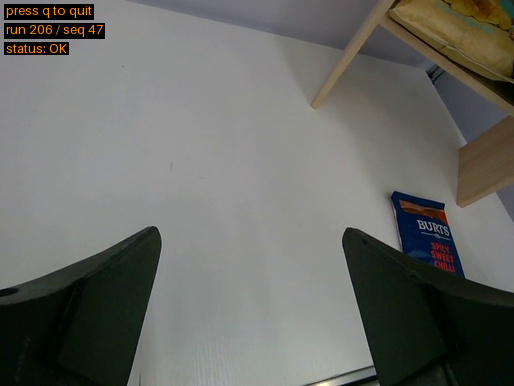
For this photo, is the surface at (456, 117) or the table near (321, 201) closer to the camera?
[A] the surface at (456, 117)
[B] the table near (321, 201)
B
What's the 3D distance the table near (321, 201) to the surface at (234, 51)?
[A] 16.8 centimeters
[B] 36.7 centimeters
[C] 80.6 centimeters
B
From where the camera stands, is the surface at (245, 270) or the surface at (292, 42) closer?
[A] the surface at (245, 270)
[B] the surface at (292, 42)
A
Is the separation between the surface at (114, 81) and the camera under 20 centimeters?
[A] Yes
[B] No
B
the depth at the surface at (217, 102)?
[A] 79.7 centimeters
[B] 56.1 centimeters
B
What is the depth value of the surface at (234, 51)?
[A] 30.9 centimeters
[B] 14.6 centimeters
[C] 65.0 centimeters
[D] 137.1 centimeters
C
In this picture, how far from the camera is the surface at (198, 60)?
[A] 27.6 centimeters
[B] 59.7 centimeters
B
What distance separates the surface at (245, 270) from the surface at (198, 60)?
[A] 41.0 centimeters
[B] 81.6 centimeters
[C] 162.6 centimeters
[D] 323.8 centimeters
A
